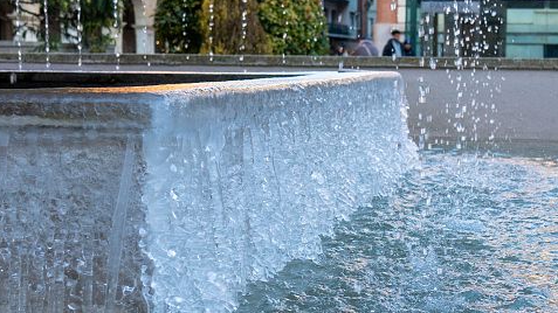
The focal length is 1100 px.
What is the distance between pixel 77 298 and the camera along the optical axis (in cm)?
321

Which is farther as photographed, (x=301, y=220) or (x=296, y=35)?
(x=296, y=35)

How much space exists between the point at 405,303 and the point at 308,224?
50.2 inches

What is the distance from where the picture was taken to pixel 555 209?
612 cm

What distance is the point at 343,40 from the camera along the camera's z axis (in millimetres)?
67921

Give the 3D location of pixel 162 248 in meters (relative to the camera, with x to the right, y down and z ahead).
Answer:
(-0.34, 0.27, 3.17)

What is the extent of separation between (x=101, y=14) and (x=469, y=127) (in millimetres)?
8768

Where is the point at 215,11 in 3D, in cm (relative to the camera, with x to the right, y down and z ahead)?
(-87, -202, 1512)

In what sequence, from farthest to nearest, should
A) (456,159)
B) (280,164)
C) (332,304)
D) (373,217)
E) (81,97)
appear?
1. (456,159)
2. (373,217)
3. (280,164)
4. (332,304)
5. (81,97)

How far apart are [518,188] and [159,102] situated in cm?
458

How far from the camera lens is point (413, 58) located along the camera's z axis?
39.7ft

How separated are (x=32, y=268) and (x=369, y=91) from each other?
419 cm

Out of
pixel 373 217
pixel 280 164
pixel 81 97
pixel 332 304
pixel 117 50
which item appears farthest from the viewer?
pixel 117 50

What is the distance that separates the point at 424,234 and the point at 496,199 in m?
1.55

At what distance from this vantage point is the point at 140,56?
41.2 feet

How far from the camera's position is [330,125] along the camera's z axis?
570 cm

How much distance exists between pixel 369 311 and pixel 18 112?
1.32 meters

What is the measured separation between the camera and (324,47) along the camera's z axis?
58.4 feet

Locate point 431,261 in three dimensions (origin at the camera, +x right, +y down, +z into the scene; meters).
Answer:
(0.62, 0.43, 4.49)

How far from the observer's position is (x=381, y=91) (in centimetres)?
795

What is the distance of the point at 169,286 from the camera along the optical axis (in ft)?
10.5

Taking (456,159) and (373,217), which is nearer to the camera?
(373,217)

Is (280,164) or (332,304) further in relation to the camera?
(280,164)
